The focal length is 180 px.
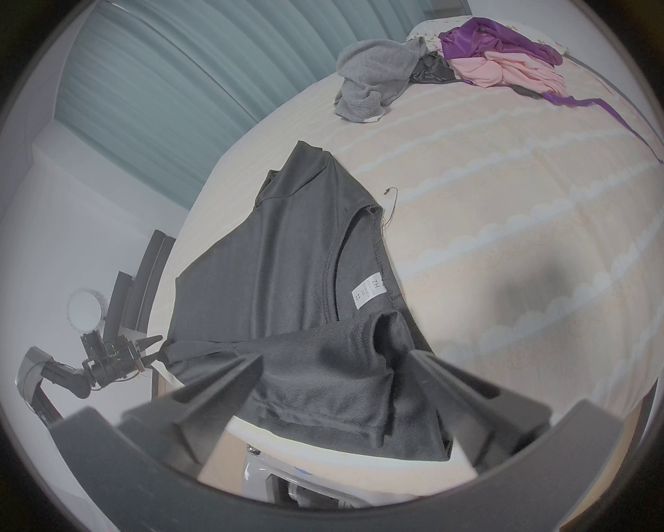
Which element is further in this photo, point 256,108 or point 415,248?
point 256,108

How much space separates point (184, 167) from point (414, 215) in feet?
7.65

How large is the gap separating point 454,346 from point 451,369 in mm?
54

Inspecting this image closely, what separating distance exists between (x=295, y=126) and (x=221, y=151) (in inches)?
58.78

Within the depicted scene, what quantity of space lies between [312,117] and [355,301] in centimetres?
53.3

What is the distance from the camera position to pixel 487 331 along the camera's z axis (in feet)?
0.32

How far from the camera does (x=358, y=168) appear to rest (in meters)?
0.23

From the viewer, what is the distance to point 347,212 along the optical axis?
0.19 m

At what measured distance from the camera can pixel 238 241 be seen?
1.025ft

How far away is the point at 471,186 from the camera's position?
5.45 inches

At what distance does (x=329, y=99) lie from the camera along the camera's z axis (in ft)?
1.45

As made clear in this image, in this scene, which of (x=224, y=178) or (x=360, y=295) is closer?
(x=360, y=295)

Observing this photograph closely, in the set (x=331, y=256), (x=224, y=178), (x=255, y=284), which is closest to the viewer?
(x=331, y=256)

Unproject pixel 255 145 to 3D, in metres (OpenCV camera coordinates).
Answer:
(-0.315, -0.496, 0.620)

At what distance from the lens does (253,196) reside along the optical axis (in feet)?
1.21

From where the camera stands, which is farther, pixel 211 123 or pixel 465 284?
pixel 211 123

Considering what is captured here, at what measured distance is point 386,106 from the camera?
10.50 inches

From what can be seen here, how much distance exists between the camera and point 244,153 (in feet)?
2.17

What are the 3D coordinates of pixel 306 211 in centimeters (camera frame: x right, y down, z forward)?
(-3.5, -7.5, 24.0)

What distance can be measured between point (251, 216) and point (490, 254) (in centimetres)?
35.2

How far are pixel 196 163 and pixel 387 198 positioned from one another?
85.86 inches

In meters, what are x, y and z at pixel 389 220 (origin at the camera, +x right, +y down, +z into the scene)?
(0.059, -0.046, 0.173)

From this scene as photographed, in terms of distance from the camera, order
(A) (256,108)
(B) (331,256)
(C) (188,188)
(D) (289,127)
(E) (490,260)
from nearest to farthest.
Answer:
(E) (490,260)
(B) (331,256)
(D) (289,127)
(A) (256,108)
(C) (188,188)
